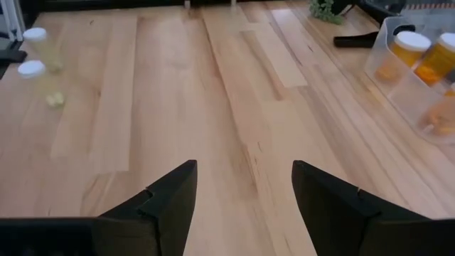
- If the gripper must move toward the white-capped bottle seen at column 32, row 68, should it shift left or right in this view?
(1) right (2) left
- 2
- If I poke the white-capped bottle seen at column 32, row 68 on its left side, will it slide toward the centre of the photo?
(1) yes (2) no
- 1
